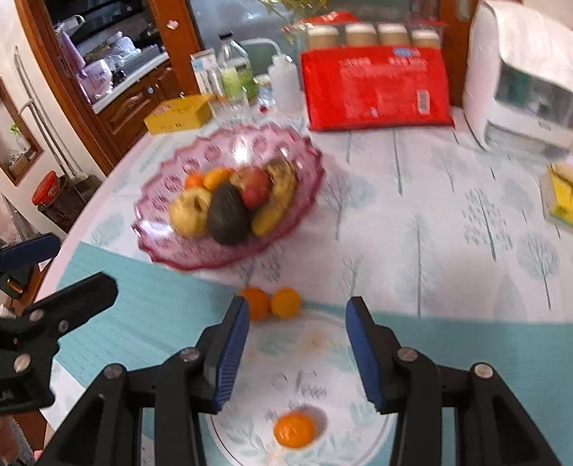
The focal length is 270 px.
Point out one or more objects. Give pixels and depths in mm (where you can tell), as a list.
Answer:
- white leaf-patterned plate (340, 453): 195 mm
- scalloped pink glass bowl (158, 233)
- yellow apple (189, 212): 330 mm

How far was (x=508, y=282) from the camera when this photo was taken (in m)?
0.255

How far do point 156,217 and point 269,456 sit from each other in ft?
1.127

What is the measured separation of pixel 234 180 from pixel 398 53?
357mm

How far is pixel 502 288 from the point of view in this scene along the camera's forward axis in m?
0.253

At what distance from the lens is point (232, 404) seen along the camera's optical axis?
24.3cm

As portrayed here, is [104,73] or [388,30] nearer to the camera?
[388,30]

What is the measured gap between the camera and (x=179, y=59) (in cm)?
61.2

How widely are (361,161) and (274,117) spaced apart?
9.56 inches

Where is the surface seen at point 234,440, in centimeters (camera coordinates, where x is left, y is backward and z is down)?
(5.8, -21.8, 22.0)

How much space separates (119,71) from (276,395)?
168.8 cm

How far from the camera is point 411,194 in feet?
1.193

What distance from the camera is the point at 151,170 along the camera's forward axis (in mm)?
521

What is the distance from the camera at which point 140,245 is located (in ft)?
0.988

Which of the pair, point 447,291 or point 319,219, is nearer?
point 447,291

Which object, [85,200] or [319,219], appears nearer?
[319,219]

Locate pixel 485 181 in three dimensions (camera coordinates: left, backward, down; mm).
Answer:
(-334, -352, -87)

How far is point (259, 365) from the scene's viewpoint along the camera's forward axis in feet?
0.870
